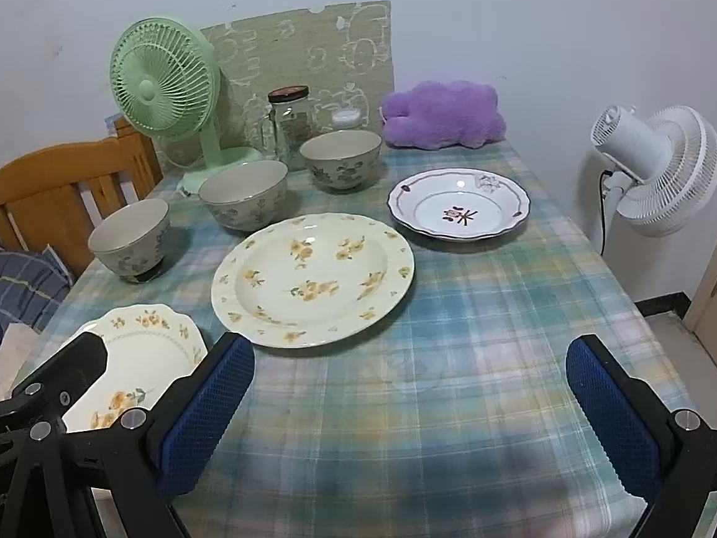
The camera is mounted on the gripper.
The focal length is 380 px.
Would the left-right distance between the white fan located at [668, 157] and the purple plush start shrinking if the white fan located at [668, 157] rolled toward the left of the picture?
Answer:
yes
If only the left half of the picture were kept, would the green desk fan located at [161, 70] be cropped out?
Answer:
no
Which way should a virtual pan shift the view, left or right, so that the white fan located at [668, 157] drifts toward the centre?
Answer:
right
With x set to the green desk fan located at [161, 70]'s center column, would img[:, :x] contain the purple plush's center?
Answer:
no
